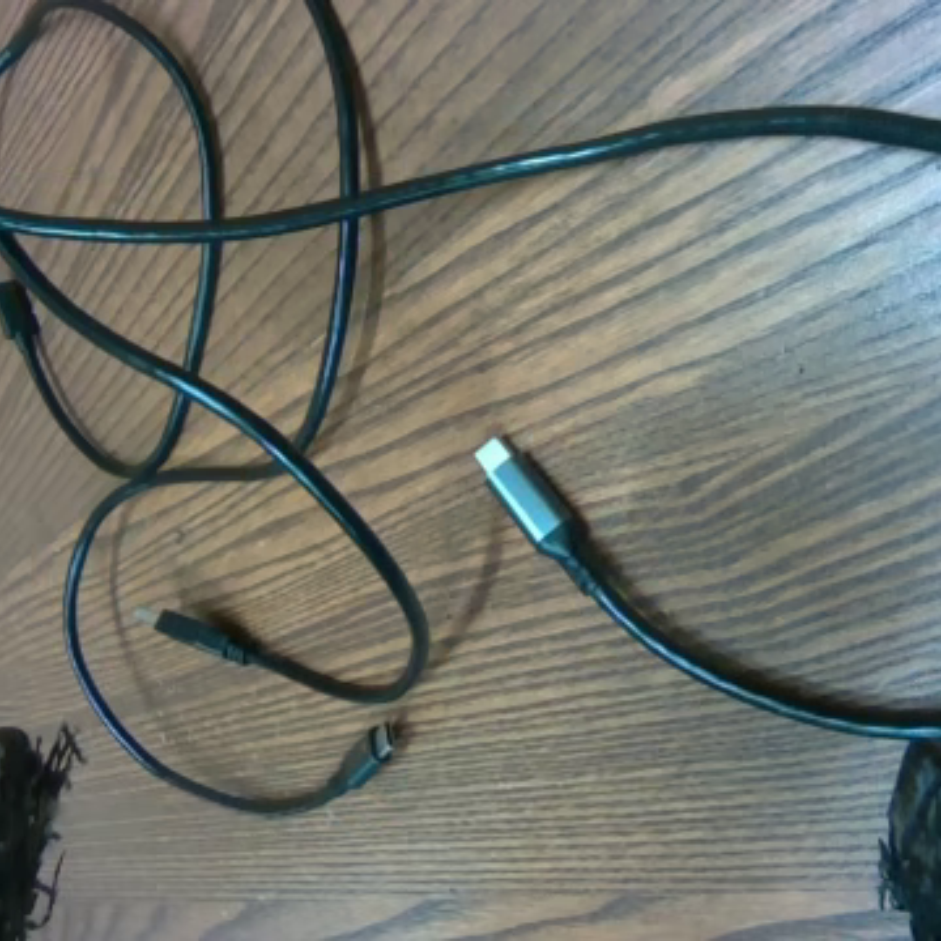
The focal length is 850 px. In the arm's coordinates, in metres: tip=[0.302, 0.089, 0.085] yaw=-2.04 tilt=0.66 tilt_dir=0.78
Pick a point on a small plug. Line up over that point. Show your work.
Small plug: at (186, 628)
Spot straight below the gripper: (771, 550)
Error right in the image ~ -0.194 m
Error up in the image ~ -0.067 m
Image right, in the arm's axes = (cos(yaw), sin(yaw)) = (cos(-2.04), sin(-2.04)) = (-0.452, -0.892)
Image up, in the arm's axes = (-sin(yaw), cos(yaw)) = (0.892, -0.452)
Move = error right * image right + error up * image up = -0.194 * (-0.452, -0.892) + (-0.067) * (0.892, -0.452) = (0.028, 0.203) m
Goal = tip + move = (0.302, 0.089) + (0.028, 0.203) = (0.330, 0.292) m
Distance to move = sqrt(0.028**2 + 0.203**2) = 0.205 m
Lined up already (within 0.02 m)? 0.205 >= 0.02, so no
